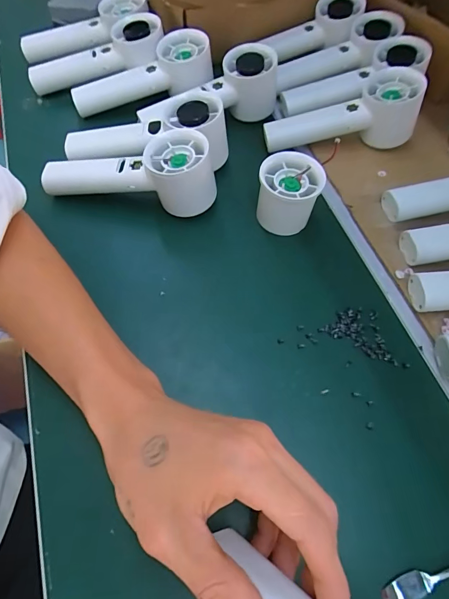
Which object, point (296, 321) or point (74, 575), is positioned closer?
point (74, 575)

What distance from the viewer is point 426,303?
0.29 meters

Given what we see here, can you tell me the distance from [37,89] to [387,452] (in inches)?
20.27

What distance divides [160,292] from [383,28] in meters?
0.39

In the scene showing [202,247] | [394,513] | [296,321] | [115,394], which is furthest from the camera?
[202,247]

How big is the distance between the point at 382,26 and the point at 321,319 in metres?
0.35

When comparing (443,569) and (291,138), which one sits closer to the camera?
(443,569)

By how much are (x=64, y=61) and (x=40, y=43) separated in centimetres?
6.8

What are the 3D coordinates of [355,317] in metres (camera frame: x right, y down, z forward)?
(0.109, 0.015, 0.306)

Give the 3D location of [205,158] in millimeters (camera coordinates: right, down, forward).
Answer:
(-16, -118, 305)

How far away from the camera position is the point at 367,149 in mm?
389

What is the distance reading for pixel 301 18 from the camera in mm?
468

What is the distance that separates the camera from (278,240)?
1.149 ft

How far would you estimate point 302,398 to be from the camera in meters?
0.27

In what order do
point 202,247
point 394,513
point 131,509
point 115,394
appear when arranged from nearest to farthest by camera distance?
point 131,509, point 115,394, point 394,513, point 202,247

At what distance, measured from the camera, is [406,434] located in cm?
26.1

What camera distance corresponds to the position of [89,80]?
409 millimetres

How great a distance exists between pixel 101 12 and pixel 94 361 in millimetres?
419

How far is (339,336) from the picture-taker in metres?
0.30

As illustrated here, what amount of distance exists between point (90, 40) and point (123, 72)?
0.286 ft

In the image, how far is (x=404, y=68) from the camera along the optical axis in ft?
1.21

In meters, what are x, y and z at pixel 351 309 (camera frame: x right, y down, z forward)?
(0.107, 0.008, 0.309)
